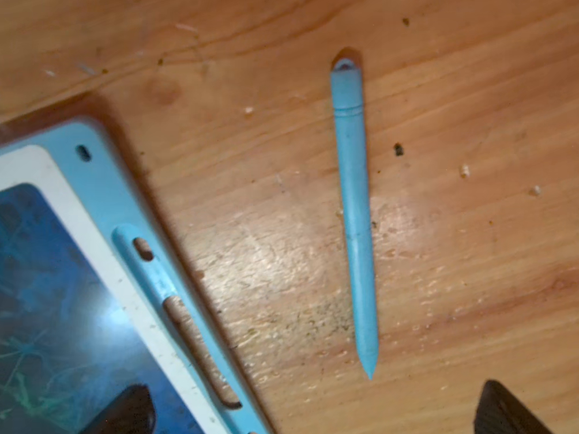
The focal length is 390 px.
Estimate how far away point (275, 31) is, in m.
0.108
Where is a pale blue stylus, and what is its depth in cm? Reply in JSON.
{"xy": [348, 101], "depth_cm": 11.4}
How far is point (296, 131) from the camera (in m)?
0.119
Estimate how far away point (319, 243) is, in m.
0.136
